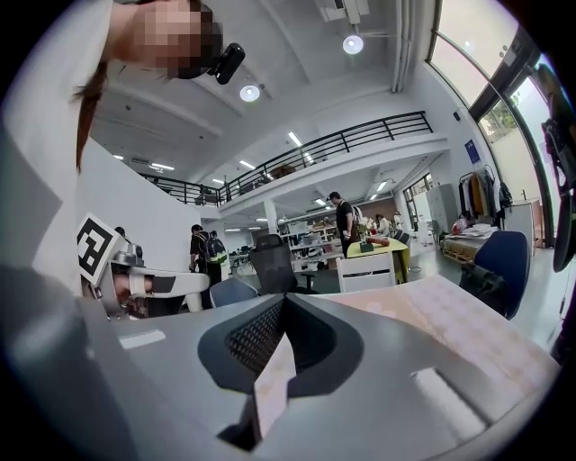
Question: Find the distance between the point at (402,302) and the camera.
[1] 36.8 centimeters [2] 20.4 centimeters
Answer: [1]

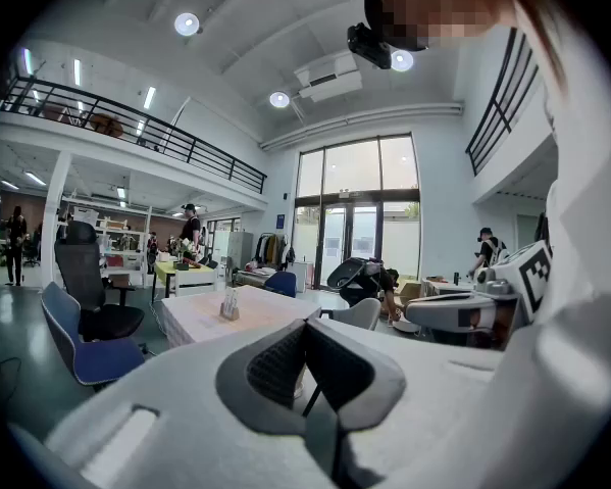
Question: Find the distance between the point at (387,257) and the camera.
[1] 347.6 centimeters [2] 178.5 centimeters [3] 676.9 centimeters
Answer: [1]

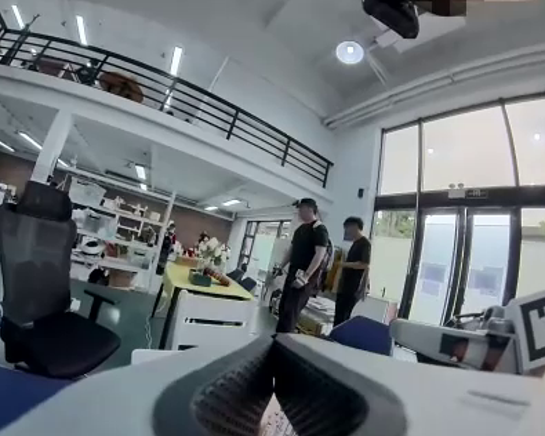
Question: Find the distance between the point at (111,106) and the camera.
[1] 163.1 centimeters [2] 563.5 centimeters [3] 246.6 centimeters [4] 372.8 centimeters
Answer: [3]

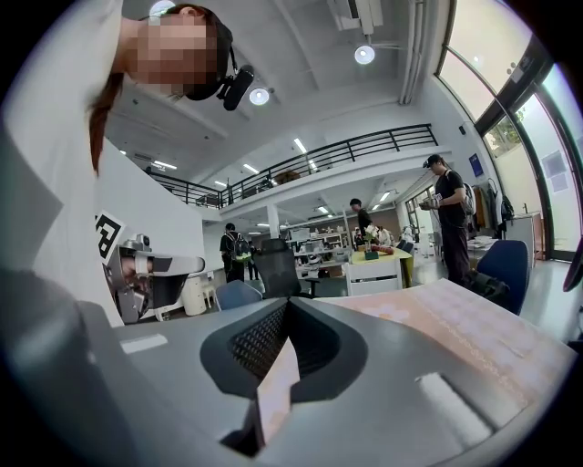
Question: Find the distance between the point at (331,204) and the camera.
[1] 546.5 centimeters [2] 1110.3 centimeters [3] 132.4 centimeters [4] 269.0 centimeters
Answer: [1]

